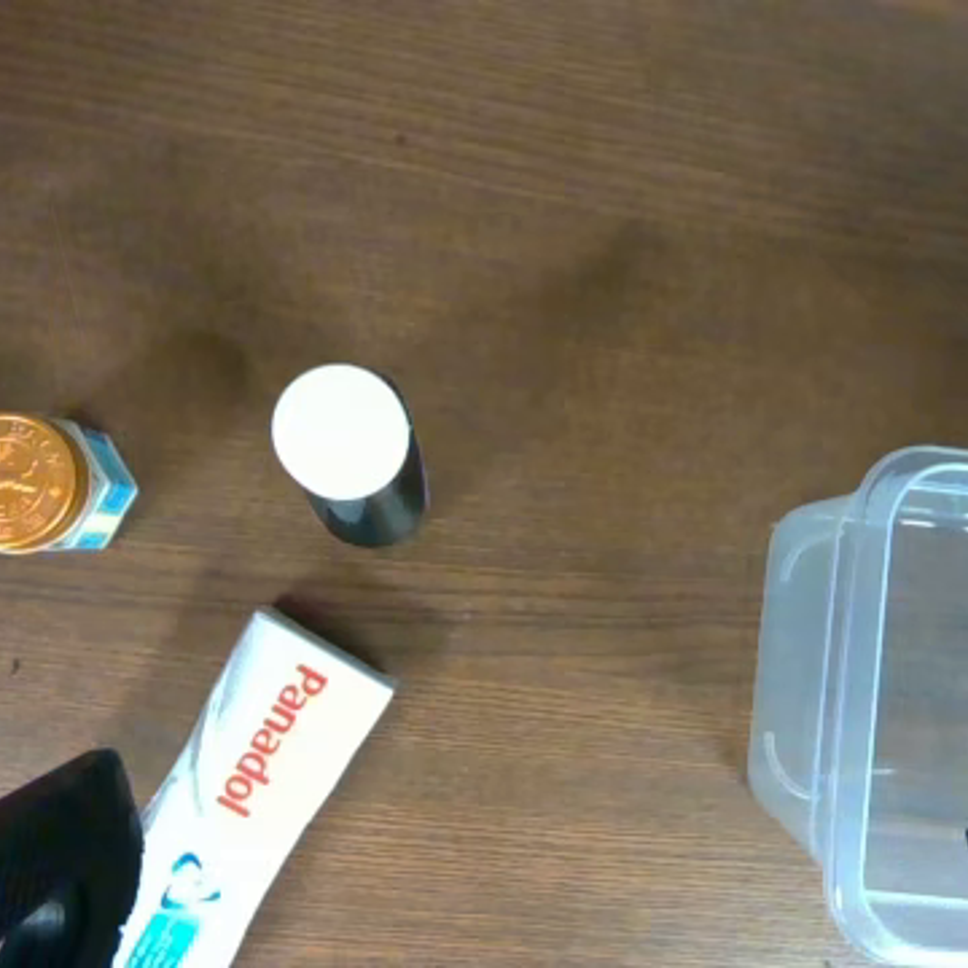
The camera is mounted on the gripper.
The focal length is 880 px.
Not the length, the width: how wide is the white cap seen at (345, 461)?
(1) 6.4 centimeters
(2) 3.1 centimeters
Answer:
(2)
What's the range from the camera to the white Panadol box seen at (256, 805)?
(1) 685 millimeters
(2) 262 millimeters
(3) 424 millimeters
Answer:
(2)
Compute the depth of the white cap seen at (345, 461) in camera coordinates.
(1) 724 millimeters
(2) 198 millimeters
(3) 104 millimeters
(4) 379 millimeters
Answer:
(2)
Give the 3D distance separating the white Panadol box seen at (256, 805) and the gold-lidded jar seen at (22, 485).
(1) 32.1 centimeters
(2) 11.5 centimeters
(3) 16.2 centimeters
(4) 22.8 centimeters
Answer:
(2)
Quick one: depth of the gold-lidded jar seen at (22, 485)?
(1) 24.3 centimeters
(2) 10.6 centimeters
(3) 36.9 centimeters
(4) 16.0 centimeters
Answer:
(1)
